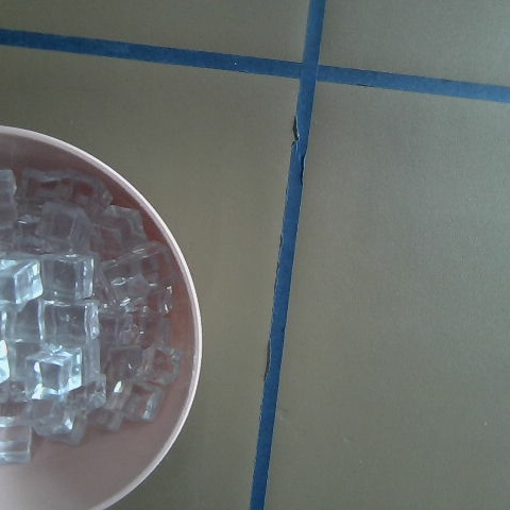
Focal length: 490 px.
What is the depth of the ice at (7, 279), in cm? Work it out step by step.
True size ~ 2.7 cm
Endpoints: (6, 260), (10, 307)
Size in pixels = sqrt((10 - 6)**2 + (307 - 260)**2) = 47 px
Depth = focal length * true size / size in pixels = 490 * 2.7 / 47 = 28.1 cm
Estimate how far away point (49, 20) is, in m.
0.31
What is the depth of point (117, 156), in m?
0.32
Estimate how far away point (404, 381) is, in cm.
34.2
